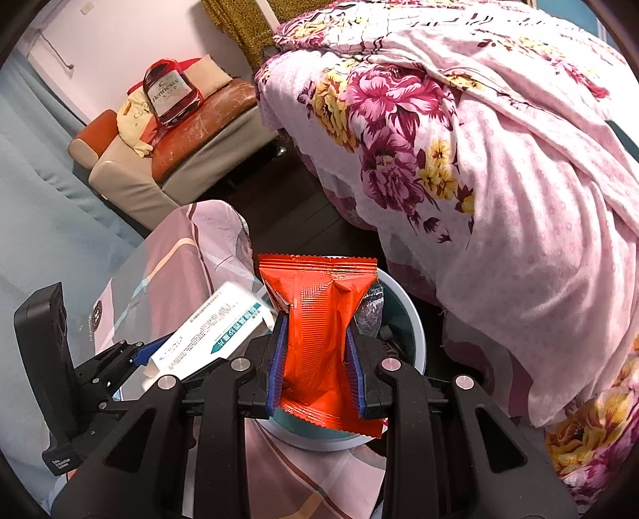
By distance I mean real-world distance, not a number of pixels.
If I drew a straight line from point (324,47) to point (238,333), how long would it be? ~21.6 inches
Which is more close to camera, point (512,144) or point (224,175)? Point (512,144)
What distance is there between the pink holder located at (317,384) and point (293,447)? Not in this picture
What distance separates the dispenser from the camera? Not in the image
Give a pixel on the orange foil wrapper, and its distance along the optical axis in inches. (320,319), 4.3 inches
